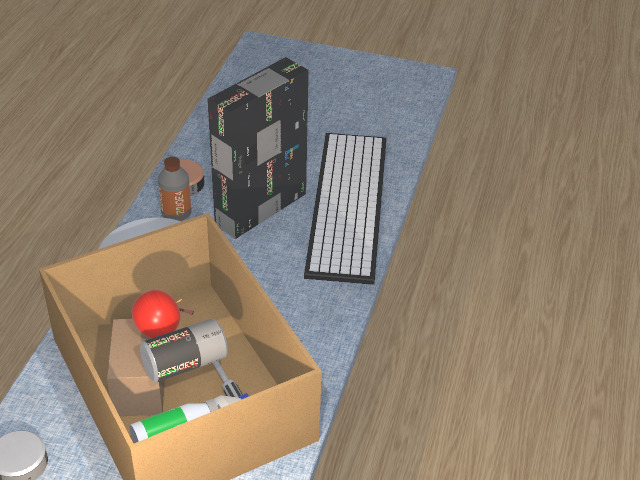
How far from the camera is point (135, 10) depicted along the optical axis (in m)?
3.882

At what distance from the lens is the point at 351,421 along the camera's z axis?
2.525 meters

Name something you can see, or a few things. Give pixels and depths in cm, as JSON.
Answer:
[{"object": "box", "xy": [259, 146], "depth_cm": 192.7}, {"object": "can", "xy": [183, 350], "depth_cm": 160.6}]

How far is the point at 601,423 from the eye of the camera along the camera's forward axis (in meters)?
2.539

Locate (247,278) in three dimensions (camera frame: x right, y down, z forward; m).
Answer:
(-0.118, 0.062, 1.716)

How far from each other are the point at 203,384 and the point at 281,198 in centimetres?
46.2

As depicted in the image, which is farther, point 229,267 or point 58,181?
point 58,181

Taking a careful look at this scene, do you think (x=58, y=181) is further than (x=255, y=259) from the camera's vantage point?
Yes

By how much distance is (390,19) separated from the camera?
3879 mm

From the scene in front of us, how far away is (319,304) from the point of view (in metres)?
1.897

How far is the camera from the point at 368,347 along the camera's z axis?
2699mm

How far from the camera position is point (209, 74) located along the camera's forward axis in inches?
141.26

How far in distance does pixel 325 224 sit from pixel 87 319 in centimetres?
49.3

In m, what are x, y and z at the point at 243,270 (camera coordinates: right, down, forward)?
(-0.125, 0.050, 1.721)

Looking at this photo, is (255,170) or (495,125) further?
(495,125)

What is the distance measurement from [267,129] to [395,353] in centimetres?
95.4

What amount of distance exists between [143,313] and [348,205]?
0.573m

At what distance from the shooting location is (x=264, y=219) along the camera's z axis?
2056mm
